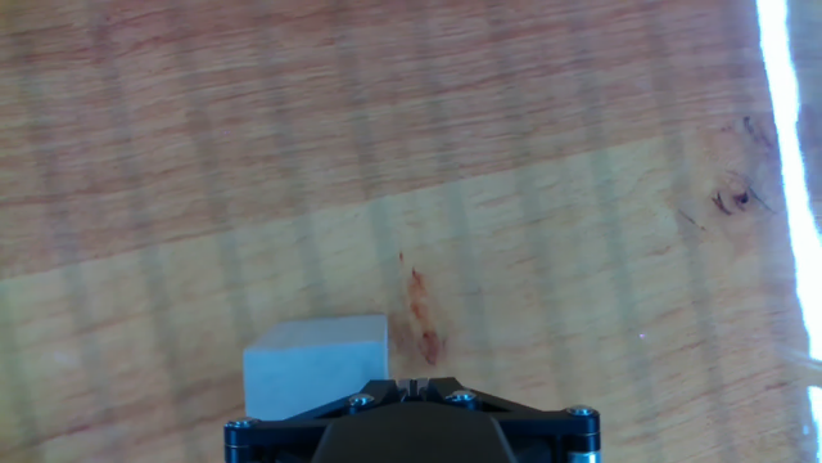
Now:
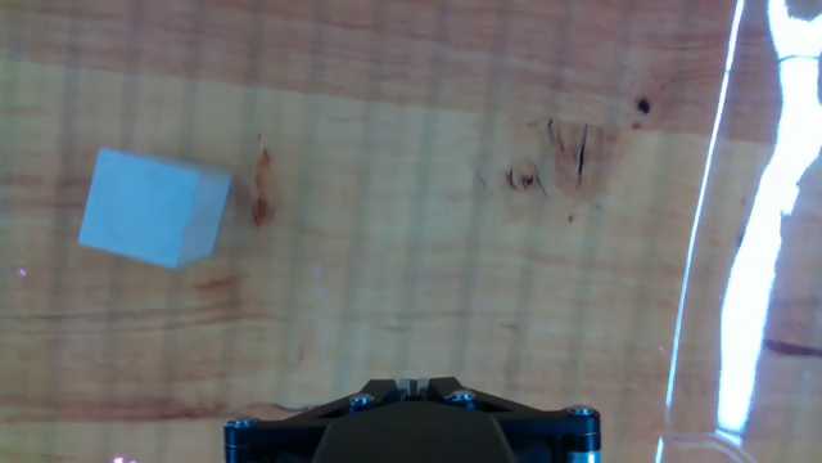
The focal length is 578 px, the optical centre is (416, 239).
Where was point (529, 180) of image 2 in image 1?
[743, 198]
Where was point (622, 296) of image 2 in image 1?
out of view
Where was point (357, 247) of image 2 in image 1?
[560, 349]
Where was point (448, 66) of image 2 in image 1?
[603, 94]
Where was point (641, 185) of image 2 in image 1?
out of view
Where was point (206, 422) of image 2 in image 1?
out of view
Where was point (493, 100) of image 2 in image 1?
[670, 117]
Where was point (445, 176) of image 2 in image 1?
[640, 228]
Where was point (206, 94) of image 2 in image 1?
[321, 227]
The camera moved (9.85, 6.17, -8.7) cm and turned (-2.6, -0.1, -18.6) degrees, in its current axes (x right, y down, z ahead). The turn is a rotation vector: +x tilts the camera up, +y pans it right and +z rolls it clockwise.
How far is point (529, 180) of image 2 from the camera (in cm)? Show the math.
Same point in image 1: (743, 198)
Lens distortion: small
With the camera's turn undone = (743, 198) rotated by (2.6, 0.1, 18.6) degrees = (745, 279)
Shift in x = 745 - 529 = 216 px
Pixels from centre = 745 - 416 = 329 px
Depth = (focal length * move right - pixels from centre * move ahead) / shift = (578 * 9.85 - 329 * (-8.7)) / 216 = (5693.3 - (-2862.3)) / 216 = 8555.6 / 216 = 39.6 cm
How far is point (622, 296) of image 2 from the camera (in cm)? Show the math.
Same point in image 1: out of view, so can't triangulate
Estimated depth ~ 40.8 cm
